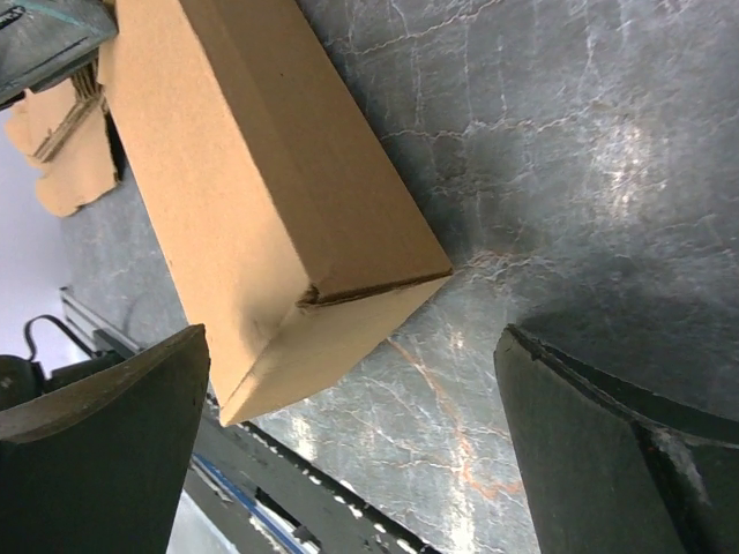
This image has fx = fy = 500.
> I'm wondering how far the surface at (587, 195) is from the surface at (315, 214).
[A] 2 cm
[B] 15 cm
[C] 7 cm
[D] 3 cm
[C] 7 cm
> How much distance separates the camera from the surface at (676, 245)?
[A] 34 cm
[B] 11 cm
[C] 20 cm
[B] 11 cm
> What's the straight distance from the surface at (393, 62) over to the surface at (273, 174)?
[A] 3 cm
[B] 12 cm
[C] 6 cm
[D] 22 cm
[C] 6 cm
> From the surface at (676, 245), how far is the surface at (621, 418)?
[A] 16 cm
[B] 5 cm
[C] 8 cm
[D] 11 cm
[B] 5 cm
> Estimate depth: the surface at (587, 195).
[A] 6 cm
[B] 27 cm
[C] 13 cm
[C] 13 cm
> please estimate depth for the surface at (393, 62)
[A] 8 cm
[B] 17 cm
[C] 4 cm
[B] 17 cm
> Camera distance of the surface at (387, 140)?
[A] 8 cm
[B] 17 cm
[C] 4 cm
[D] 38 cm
[B] 17 cm
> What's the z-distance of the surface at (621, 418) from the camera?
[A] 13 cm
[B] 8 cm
[B] 8 cm
